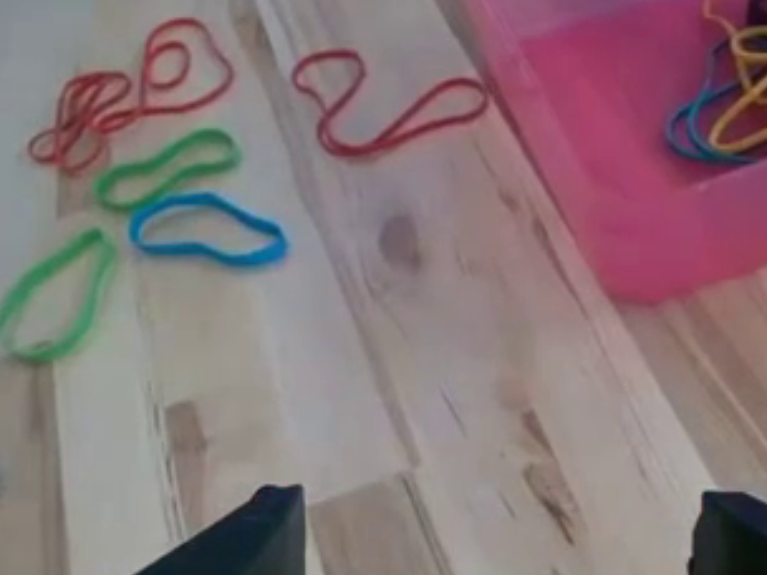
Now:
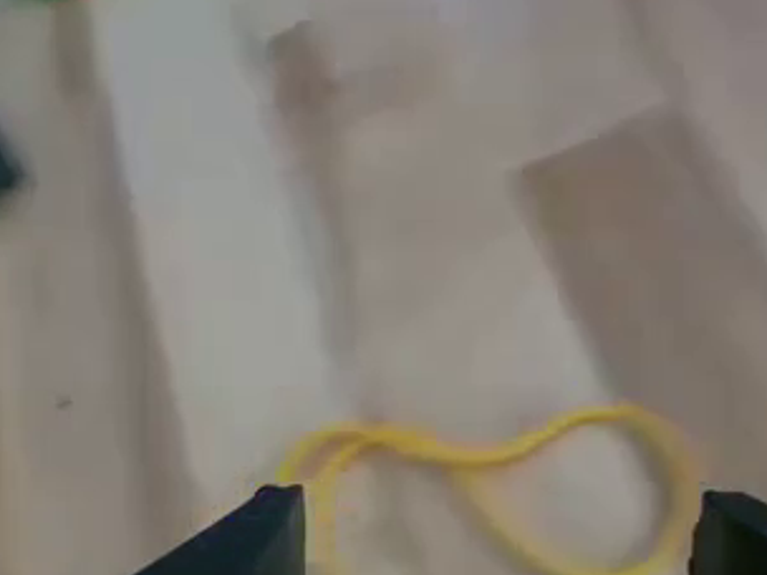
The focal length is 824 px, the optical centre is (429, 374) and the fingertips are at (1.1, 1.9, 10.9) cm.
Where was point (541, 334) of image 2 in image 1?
out of view
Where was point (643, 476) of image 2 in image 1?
out of view
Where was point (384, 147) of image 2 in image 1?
[235, 485]
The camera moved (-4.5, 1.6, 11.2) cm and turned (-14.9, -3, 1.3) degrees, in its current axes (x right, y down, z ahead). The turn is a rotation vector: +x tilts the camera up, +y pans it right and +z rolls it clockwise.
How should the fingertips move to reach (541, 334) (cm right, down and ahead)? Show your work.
Same point in image 1: out of view, so can't triangulate
Depth ~ 17.0 cm
Right of the camera = (x - centre x) * depth / focal length = (541 - 429) * 17.0 / 824 = 2.3 cm
Down from the camera = (y - centre y) * depth / focal length = (334 - 374) * 17.0 / 824 = -0.8 cm
Offset = (right, down, depth) - fingertips = (2.3, -0.8, 17.0) - (1.1, 1.9, 10.9) = (1.2, -2.7, 6.1) cm
Between the fingers? no
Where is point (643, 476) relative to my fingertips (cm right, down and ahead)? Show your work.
Same point in image 1: out of view, so can't triangulate
Depth ~ 15.7 cm
Right of the camera = (x - centre x) * depth / focal length = (643 - 429) * 15.7 / 824 = 4.1 cm
Down from the camera = (y - centre y) * depth / focal length = (476 - 374) * 15.7 / 824 = 1.9 cm
Offset = (right, down, depth) - fingertips = (4.1, 1.9, 15.7) - (1.1, 1.9, 10.9) = (3.0, 0.0, 4.8) cm
Between the fingers? no
